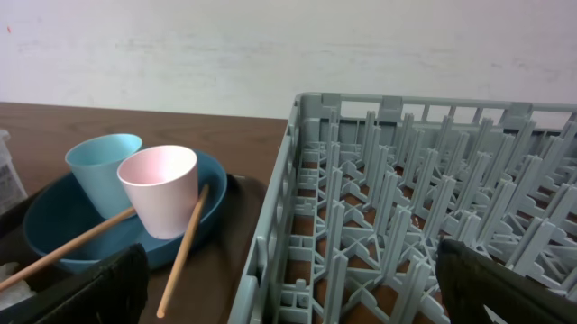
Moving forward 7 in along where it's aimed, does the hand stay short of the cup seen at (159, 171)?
Yes.
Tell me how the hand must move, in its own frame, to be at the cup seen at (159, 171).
You'd move 14.4 cm left, 7.6 cm down and 22.0 cm forward.
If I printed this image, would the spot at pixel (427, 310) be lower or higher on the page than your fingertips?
The spot at pixel (427, 310) is lower in the image.
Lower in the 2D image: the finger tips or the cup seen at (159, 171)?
In the 2D image, the finger tips appear lower than the cup seen at (159, 171).
